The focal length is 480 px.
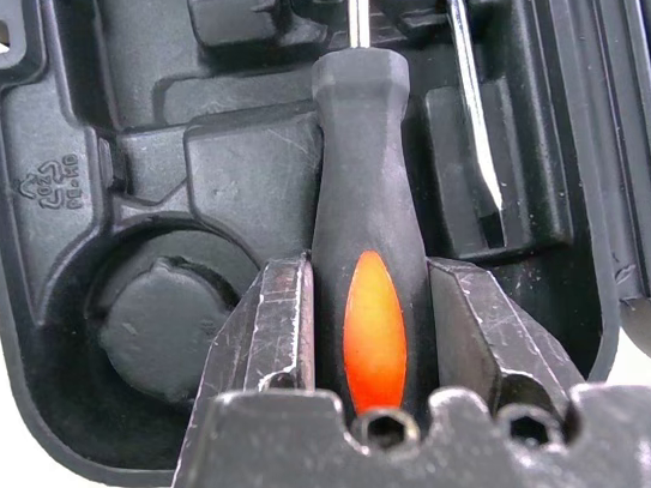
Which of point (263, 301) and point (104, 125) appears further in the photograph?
point (104, 125)

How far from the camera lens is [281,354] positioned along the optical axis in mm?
63

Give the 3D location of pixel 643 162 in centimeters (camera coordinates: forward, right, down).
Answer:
(10.4, 7.1, -1.8)

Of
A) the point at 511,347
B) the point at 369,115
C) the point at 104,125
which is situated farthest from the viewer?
the point at 104,125

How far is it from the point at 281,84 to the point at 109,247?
60 mm

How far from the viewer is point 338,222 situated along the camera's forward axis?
0.302ft

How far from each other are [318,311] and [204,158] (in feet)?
0.165

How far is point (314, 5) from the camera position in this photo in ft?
0.383

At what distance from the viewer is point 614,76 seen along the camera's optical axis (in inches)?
4.18

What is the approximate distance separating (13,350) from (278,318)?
0.232 feet

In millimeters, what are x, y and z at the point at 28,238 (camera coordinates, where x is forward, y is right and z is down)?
(109, -68, -1)

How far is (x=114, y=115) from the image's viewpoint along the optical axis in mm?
126

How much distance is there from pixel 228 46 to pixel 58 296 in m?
0.072

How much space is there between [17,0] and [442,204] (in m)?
0.108

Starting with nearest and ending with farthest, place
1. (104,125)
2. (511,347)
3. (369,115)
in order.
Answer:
(511,347) < (369,115) < (104,125)

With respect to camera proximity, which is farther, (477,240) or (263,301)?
(477,240)

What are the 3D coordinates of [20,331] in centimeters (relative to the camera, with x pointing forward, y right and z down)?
(10.5, -6.8, 2.0)

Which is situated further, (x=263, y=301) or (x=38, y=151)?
(x=38, y=151)

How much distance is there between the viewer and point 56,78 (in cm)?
11.4

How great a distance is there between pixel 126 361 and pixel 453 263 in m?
0.078

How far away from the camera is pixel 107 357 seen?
0.383ft

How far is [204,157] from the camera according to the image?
0.375 feet

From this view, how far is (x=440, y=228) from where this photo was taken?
0.386 ft
